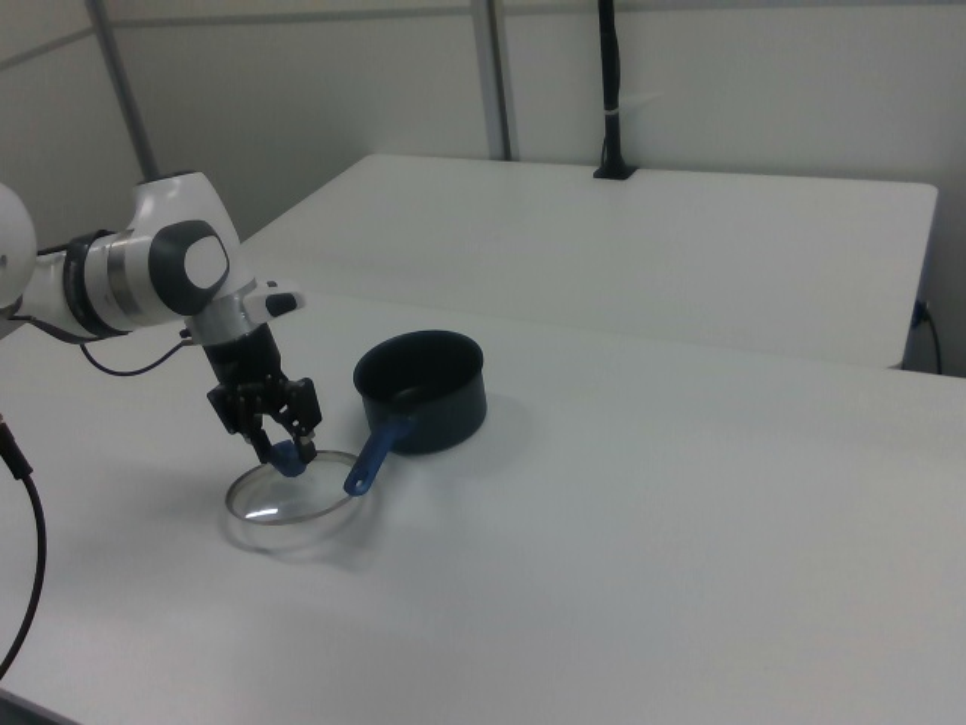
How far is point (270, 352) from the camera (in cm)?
102.7
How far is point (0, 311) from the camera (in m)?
0.815
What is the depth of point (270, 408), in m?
1.040
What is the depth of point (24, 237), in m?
0.683
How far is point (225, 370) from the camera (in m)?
1.010
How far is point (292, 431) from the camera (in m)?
1.052
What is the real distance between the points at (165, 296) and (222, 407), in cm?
24.5
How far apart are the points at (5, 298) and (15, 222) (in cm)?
5.8
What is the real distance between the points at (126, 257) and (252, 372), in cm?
20.2
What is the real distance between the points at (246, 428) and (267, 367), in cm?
10.2
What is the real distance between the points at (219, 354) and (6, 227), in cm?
35.2
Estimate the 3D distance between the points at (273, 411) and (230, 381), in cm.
6.1
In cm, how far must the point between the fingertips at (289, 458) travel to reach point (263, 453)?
3.3
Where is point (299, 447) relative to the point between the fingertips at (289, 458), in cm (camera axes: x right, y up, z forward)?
2.0, 1.6, -3.5
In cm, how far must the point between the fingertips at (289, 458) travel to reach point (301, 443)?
4.6
